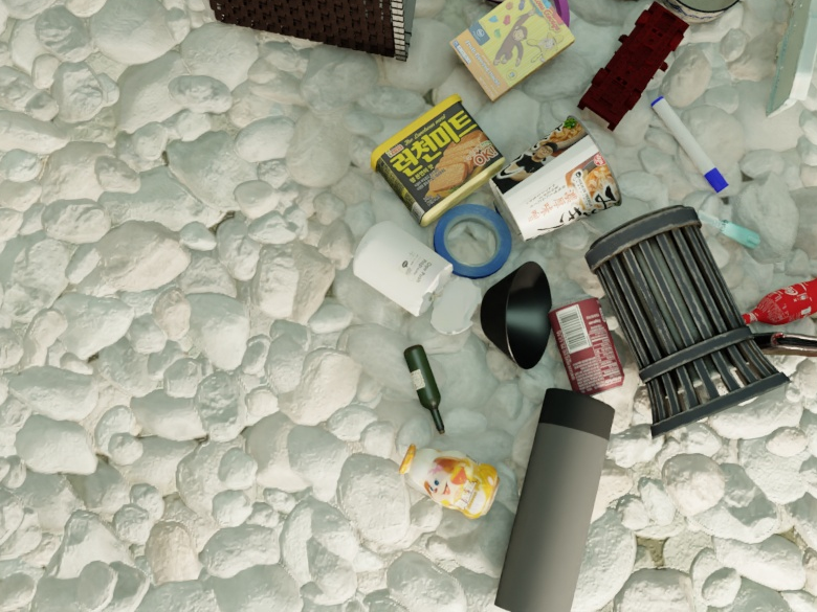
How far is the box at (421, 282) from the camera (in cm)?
111.5
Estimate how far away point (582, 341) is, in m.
1.089
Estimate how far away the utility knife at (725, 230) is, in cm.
113.9
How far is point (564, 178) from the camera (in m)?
1.081
